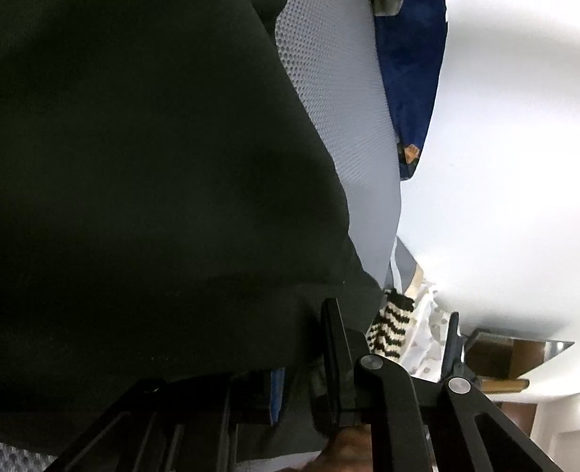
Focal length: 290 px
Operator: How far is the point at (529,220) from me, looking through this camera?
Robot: 57.3 centimeters.
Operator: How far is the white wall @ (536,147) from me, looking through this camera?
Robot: 42.8 centimeters.
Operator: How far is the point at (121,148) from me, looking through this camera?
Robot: 7.2 centimeters.
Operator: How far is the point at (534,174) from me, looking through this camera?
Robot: 47.6 centimeters.
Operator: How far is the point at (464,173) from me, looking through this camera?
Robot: 58.3 centimeters.
